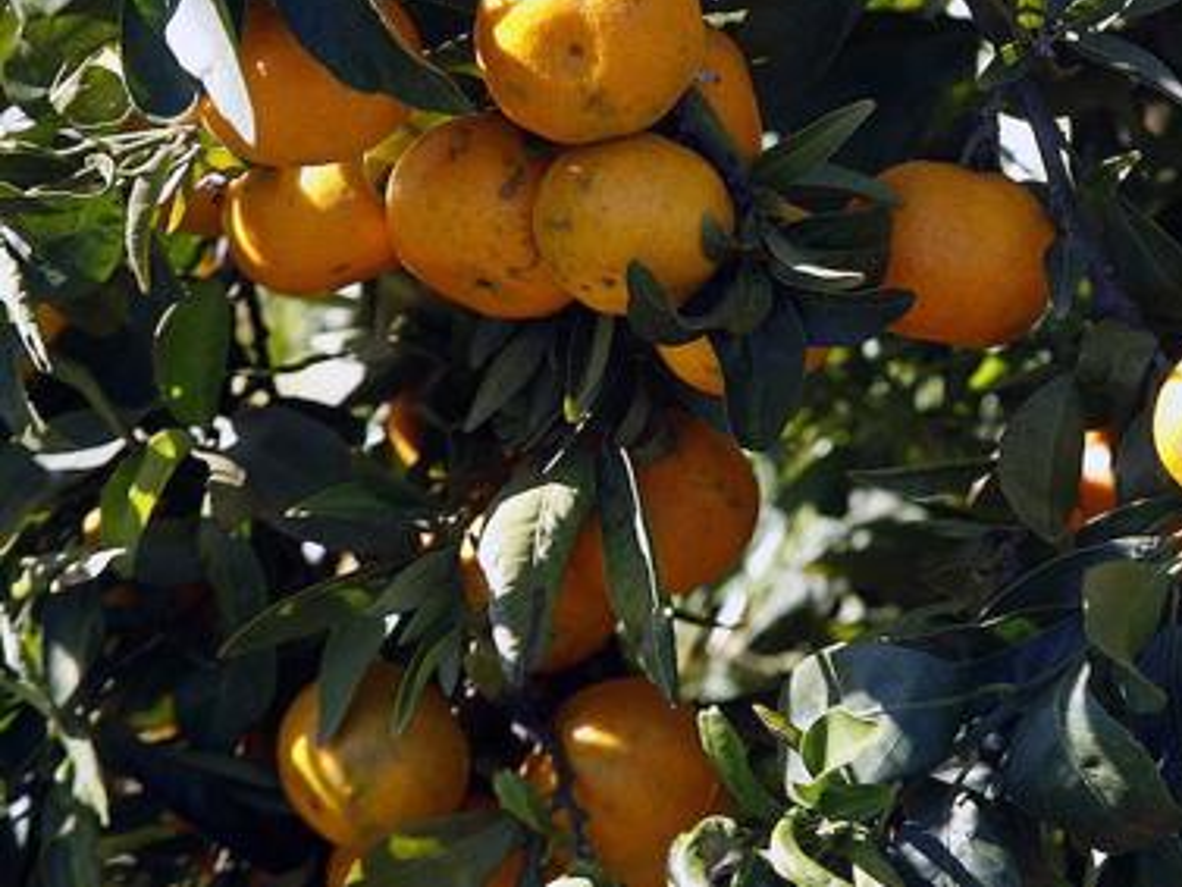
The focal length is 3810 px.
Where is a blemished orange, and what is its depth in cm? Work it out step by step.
Pixel: (587, 32)
Opposite edges: (478, 48), (700, 20)
Apparent size = √((700 - 478)² + (48 - 20)²) = 224 px
Actual size ≈ 6.8 cm
Depth = focal length × actual size / apparent size = 3810 × 6.8 / 224 = 115.7 cm
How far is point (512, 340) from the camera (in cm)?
128.0
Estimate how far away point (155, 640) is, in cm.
141.5
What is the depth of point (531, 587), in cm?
121.4
